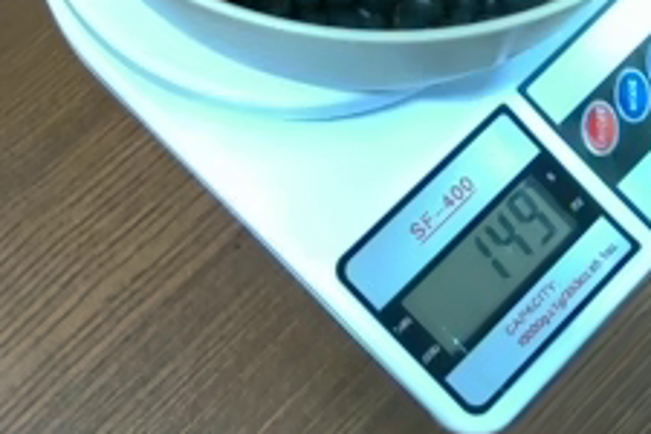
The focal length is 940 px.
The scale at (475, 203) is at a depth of 26 cm.
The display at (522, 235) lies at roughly 26 cm from the camera.
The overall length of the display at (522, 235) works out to 5 cm.
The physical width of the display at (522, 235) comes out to 2 cm.
